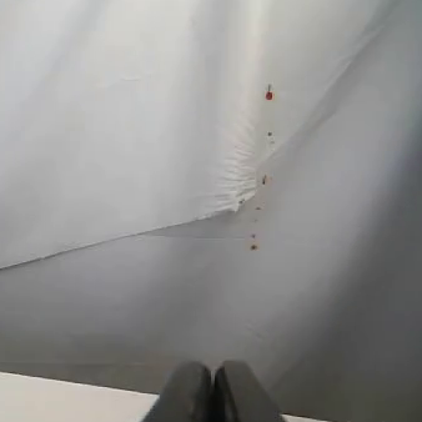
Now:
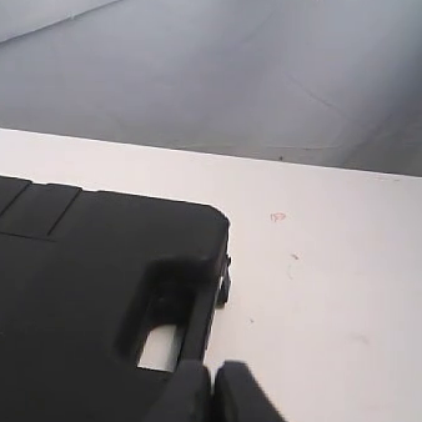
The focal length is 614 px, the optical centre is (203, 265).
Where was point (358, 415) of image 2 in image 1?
out of view
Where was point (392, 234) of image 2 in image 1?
out of view
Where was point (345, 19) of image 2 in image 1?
[271, 271]
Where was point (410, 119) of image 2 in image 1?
[329, 352]
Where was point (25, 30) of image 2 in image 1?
[0, 266]
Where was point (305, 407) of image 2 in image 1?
out of view
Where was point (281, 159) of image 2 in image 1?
hidden
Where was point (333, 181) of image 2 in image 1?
out of view
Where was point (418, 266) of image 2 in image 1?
out of view
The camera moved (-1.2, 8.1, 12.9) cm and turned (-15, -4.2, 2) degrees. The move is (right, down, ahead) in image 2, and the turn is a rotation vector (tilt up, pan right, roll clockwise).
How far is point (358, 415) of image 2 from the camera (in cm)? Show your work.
In image 1: out of view, so can't triangulate
Estimated depth ≈ 37.8 cm
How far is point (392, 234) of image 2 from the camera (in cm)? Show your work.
In image 1: out of view, so can't triangulate
Estimated depth ≈ 57.1 cm
